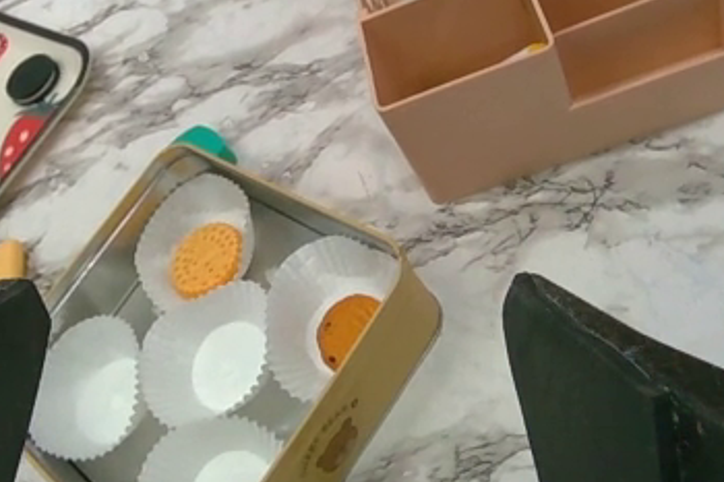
- If you scatter-plot the objects' pixel coordinates on matplotlib's default y-up axes without inverting them, which of the orange cookie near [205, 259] or the white paper cup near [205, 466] is plotted lower? Answer in JSON.
- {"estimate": "the orange cookie"}
- If the picture were mirrored top-to-bottom, would the white paper cup then sit nearer the top edge than the orange cookie? Answer in JSON.
- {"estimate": "yes"}
- Suppose two grippers wait at opposite side edges of the image. Which one, right or left, has the shorter reach to the orange cookie? Answer in JSON.
- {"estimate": "left"}
